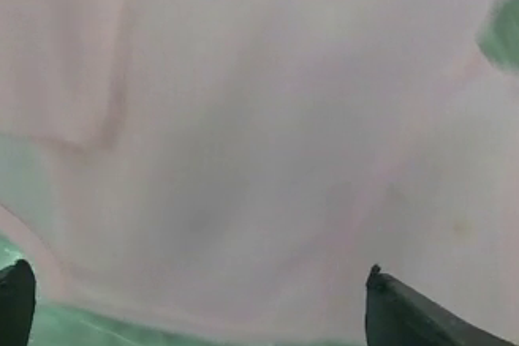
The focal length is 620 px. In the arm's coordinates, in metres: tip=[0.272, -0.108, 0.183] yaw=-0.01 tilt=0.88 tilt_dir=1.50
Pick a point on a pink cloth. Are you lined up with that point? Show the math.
Pink cloth: pixel (184, 60)
Where the gripper would land if lowered vertically: (188, 242)
Offset right in the image ≈ -0.004 m
Offset up in the image ≈ 0.094 m
Image right, in the arm's axes = (cos(yaw), sin(yaw)) = (cos(-0.01), sin(-0.01)) = (1.000, -0.010)
Image up, in the arm's axes = (-sin(yaw), cos(yaw)) = (0.010, 1.000)
Move = offset right * image right + offset up * image up = -0.004 * (1.000, -0.010) + 0.094 * (0.010, 1.000) = (-0.003, 0.094) m
New position = tip + move = (0.272, -0.108) + (-0.003, 0.094) = (0.269, -0.014) m
Distance to move = sqrt((-0.003)^2 + 0.094^2) = 0.094 m
Lined up (within 0.02 m)? 0.094 >= 0.02, so no
